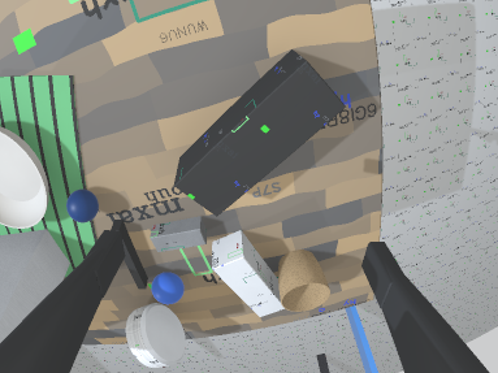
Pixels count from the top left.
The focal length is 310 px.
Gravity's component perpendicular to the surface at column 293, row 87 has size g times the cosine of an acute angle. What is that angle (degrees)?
0

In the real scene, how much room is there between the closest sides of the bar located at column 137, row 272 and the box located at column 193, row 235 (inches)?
1.2

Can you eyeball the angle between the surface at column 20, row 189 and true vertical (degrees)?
90

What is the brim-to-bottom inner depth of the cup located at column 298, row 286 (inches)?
2.0

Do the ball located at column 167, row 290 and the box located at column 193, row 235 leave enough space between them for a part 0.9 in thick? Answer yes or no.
Yes.

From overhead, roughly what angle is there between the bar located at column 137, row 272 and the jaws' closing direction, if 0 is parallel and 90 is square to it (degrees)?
83

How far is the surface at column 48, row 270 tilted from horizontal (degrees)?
90

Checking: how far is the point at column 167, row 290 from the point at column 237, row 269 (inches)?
3.5

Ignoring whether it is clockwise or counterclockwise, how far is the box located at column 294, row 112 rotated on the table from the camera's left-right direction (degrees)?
44

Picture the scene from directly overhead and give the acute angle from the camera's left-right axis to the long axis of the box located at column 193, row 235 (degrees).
11

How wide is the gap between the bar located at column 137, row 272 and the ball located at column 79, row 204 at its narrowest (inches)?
0.9

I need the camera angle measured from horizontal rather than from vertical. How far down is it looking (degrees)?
55

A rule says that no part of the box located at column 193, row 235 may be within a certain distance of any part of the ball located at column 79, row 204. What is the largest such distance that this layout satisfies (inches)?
2.2

